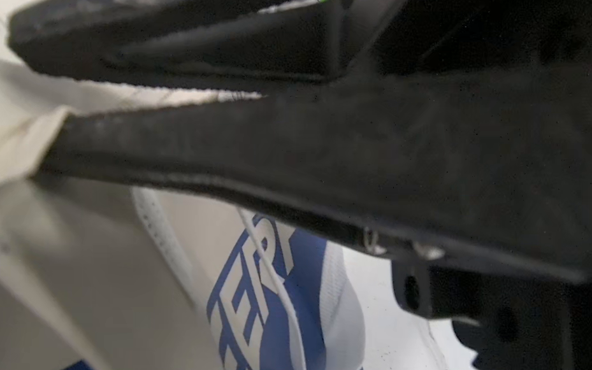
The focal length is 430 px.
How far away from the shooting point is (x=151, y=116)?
6.0cm

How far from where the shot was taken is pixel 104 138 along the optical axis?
6.1 cm

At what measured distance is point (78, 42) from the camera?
65mm

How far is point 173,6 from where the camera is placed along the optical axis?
6.1cm
